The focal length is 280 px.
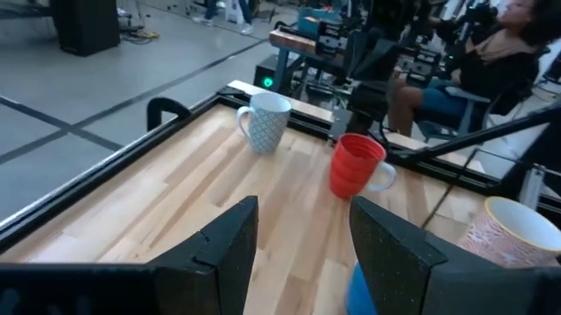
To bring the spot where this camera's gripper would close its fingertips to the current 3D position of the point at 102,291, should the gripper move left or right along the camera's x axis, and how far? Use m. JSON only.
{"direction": "left", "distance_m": 0.032}

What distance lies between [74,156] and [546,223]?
6.743 feet

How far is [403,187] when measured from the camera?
617 mm

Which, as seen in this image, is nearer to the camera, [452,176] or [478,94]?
[452,176]

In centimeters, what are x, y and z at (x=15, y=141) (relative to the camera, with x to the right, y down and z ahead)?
(-159.2, -11.1, 167.5)

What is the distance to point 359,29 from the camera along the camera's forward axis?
435 mm

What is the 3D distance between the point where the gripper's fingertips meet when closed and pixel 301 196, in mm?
418

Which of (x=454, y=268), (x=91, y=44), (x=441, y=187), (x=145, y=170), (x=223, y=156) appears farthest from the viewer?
(x=91, y=44)

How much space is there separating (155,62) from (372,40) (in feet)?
10.718

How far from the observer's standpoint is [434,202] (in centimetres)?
59.5

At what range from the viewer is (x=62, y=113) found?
2006 mm

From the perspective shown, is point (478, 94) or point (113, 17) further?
point (113, 17)

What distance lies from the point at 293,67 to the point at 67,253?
1978 mm

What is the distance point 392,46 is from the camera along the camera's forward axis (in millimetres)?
382

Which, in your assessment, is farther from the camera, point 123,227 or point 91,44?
point 91,44

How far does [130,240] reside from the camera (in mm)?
377

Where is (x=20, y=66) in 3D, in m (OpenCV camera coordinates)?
(-2.241, -0.797, 2.407)

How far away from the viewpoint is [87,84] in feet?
7.913

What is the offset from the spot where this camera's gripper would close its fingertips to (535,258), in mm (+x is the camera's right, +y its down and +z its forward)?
(276, 93, 209)

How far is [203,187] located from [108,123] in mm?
1913

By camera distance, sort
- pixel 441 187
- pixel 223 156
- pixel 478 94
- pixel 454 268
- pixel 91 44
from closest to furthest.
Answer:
pixel 454 268 < pixel 223 156 < pixel 441 187 < pixel 478 94 < pixel 91 44

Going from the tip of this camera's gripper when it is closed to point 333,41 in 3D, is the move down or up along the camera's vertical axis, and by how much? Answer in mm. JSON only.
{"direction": "up", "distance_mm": 205}

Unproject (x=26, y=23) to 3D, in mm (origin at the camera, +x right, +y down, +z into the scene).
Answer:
(-2900, -1553, 3194)

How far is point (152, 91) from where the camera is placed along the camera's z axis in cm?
256.6

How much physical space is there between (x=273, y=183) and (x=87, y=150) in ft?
5.538

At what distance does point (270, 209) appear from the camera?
48.0cm

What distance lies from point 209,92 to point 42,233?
256.8cm
